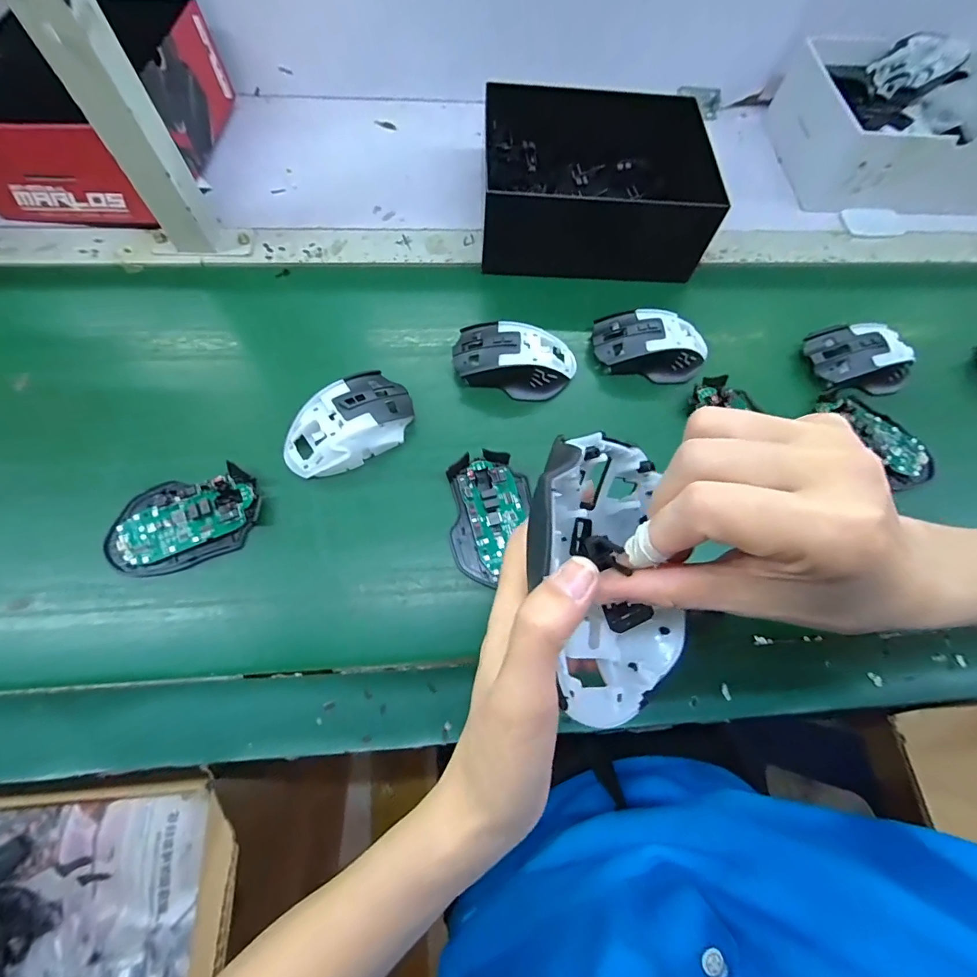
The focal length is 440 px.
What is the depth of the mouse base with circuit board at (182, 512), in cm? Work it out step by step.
Edge pixels: (103, 549), (261, 497)
Actual size: about 13.2 cm
Apparent size = sqrt((261 - 103)^2 + (549 - 497)^2) = 166 px
Depth = focal length * actual size / apparent size = 440 * 13.2 / 166 = 35.0 cm
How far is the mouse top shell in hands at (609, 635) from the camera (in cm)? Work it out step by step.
Edge pixels: (570, 438), (624, 726)
Actual size: about 12.1 cm
Apparent size = sqrt((624 - 570)^2 + (726 - 438)^2) = 293 px
Depth = focal length * actual size / apparent size = 440 * 12.1 / 293 = 18.2 cm
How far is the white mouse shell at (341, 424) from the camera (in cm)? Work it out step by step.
Edge pixels: (283, 458), (407, 391)
Actual size: about 12.2 cm
Apparent size = sqrt((407 - 283)^2 + (458 - 391)^2) = 141 px
Depth = focal length * actual size / apparent size = 440 * 12.2 / 141 = 38.1 cm
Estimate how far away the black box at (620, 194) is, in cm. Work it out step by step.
Edge pixels: (484, 199), (729, 199)
Actual size: about 26.5 cm
Apparent size = 729 - 484 = 245 px
Depth = focal length * actual size / apparent size = 440 * 26.5 / 245 = 47.6 cm
